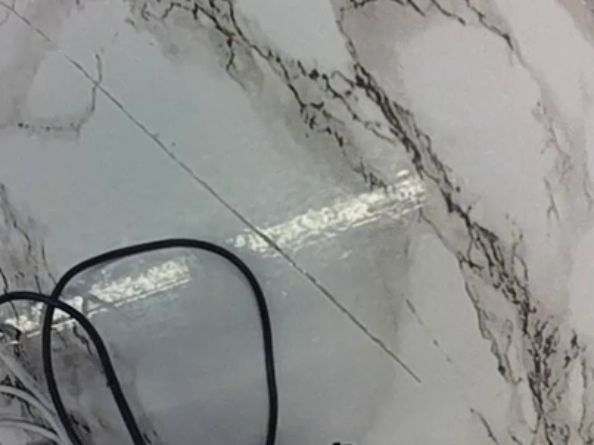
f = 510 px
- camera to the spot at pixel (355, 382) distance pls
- 123 millimetres.
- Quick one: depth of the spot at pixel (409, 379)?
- 125 millimetres.
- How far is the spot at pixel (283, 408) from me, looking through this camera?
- 120 millimetres.
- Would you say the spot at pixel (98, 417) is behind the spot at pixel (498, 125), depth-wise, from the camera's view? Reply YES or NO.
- NO.
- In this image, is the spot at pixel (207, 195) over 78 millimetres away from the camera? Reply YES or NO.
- YES.
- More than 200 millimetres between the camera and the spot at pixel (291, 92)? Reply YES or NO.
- NO.
